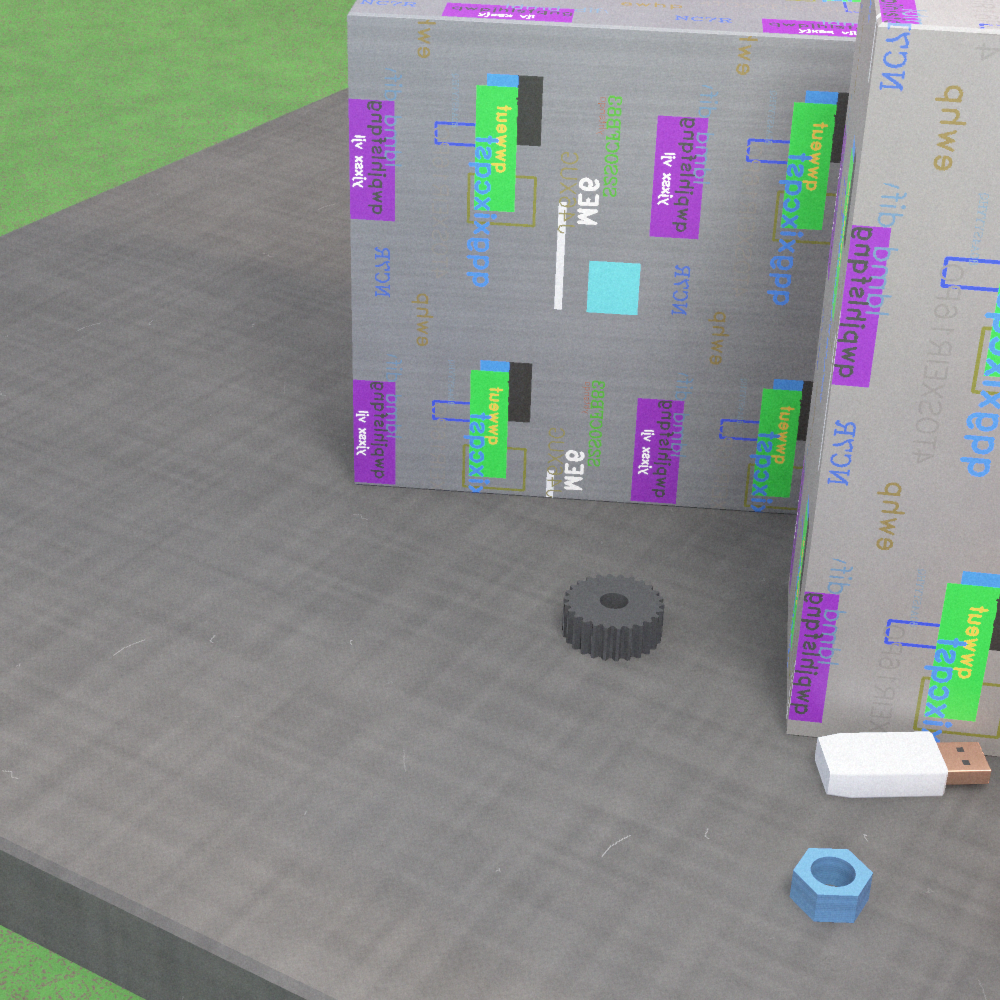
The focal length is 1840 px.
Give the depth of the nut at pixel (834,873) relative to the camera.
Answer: 43.2 cm
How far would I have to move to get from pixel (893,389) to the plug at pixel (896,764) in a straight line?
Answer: 9.8 cm
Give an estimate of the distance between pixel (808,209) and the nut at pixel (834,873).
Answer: 20.0 cm
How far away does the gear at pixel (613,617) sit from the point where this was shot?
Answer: 51.1 cm
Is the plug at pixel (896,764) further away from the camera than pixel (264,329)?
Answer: no
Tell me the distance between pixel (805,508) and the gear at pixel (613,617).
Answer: 6.2 cm
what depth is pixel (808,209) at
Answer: 53.3 cm
